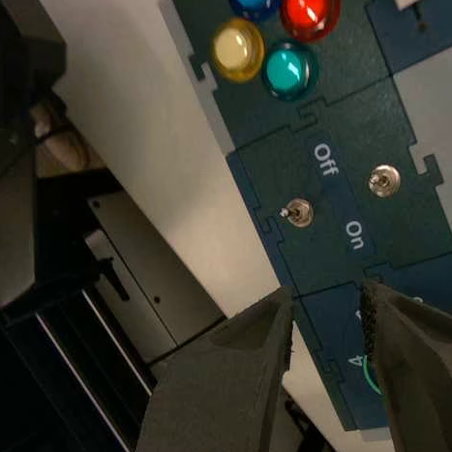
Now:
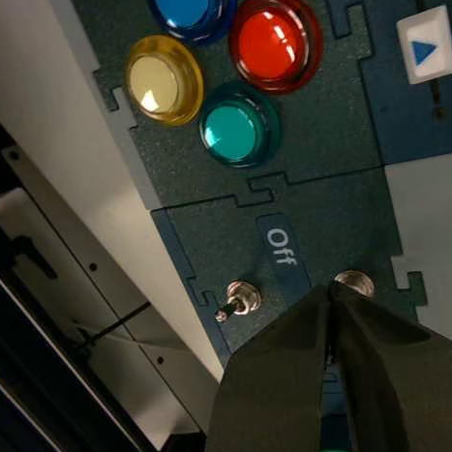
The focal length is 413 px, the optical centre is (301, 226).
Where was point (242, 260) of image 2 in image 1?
[296, 180]
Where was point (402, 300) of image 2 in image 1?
[424, 185]
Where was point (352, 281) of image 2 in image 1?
[382, 173]
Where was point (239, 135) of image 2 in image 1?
[288, 73]
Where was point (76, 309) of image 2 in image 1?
[144, 333]
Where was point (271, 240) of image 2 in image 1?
[317, 155]
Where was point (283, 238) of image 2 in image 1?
[326, 151]
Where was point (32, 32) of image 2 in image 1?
[129, 80]
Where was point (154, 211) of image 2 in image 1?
[228, 155]
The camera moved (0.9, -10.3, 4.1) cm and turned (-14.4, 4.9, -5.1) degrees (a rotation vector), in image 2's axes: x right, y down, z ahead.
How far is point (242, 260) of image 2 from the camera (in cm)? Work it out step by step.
In image 1: (296, 180)
Lens distortion: small
Corrected for the turn = (296, 180) rotated by (14.4, -4.9, 5.1) degrees = (268, 67)
Parallax in y = 67 - 260 = -193 px
Pixels from centre = 67 - 226 = -159 px
Depth = (focal length * move down - pixels from centre * move ahead) / parallax = (413 * (-10.3) - (-159) * 4.1) / (-193) = (-4253.9 - (-651.9)) / (-193) = -3602 / (-193) = 18.7 cm
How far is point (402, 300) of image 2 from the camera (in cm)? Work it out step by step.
In image 1: (424, 185)
Lens distortion: small
Corrected for the turn = (424, 185) rotated by (14.4, -4.9, 5.1) degrees = (400, 88)
Parallax in y = 88 - 300 = -212 px
Pixels from centre = 88 - 226 = -138 px
Depth = (focal length * move down - pixels from centre * move ahead) / parallax = (413 * (-10.3) - (-138) * 4.1) / (-212) = (-4253.9 - (-565.8)) / (-212) = -3688.1 / (-212) = 17.4 cm
